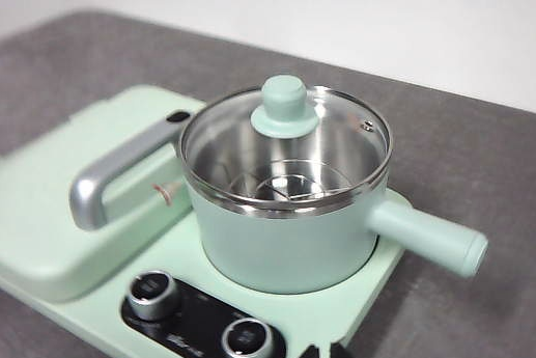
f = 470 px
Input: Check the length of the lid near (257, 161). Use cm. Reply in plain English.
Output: The maximum extent of the lid near (257, 161) is roughly 15.7 cm.
